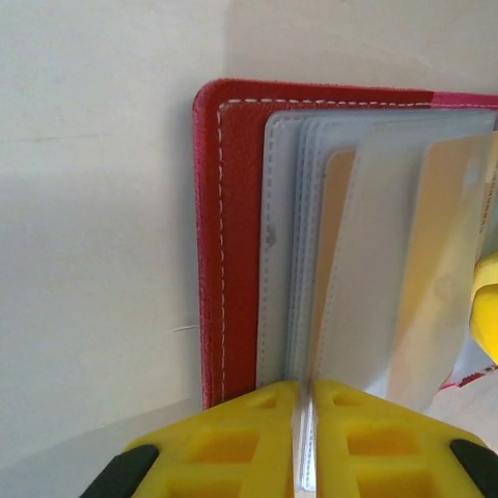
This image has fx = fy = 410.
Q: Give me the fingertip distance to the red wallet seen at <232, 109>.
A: The gap is 65 mm.
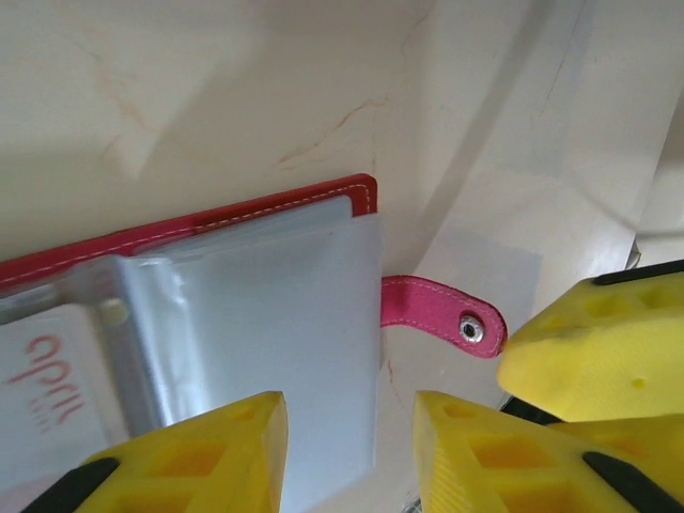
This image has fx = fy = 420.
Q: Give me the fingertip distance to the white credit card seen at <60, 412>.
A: The gap is 58 mm.
